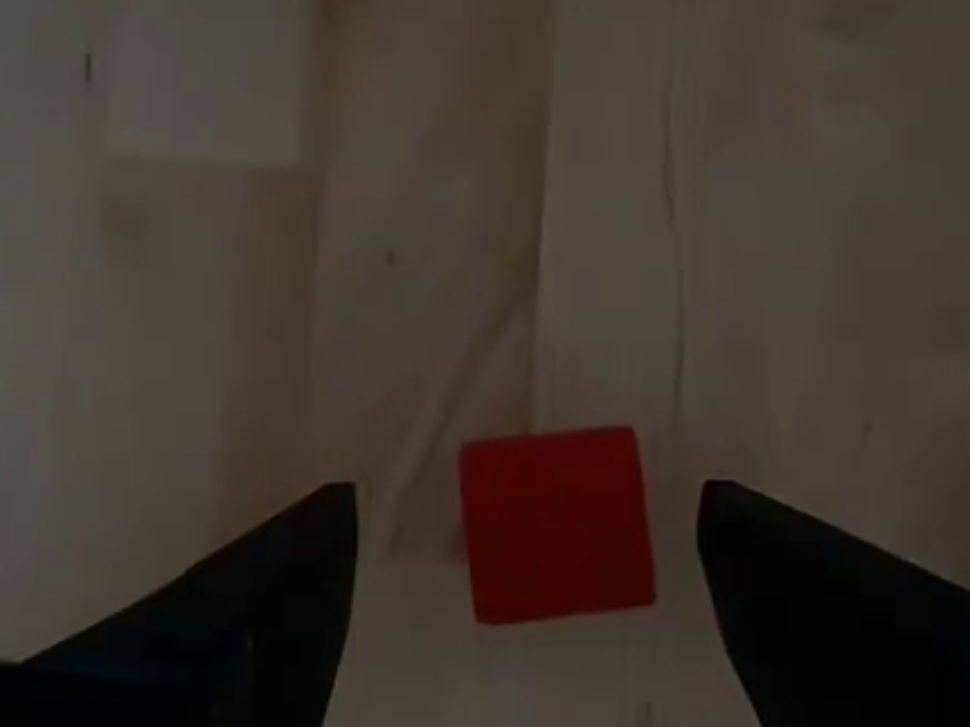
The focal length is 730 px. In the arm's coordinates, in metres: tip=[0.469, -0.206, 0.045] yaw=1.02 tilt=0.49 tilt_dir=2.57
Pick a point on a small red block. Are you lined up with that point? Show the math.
Small red block: at (557, 523)
Spot straight below the gripper: (532, 519)
Error right in the picture ≈ 0.004 m
Error up in the picture ≈ 0.000 m
Picture right, in the arm's axes = (cos(yaw), sin(yaw)) = (cos(1.02), sin(1.02)) = (0.523, 0.852)
Picture up, in the arm's axes = (-sin(yaw), cos(yaw)) = (-0.852, 0.523)
Move = error right · picture right + error up · picture up = 0.004 · (0.523, 0.852) + 0.000 · (-0.852, 0.523) = (0.002, 0.003) m
Target = tip + move = (0.469, -0.206) + (0.002, 0.003) = (0.471, -0.203) m
Distance to move = √(0.002² + 0.003²) = 0.004 m
Lined up (within 0.02 m)? 0.004 < 0.02, so yes
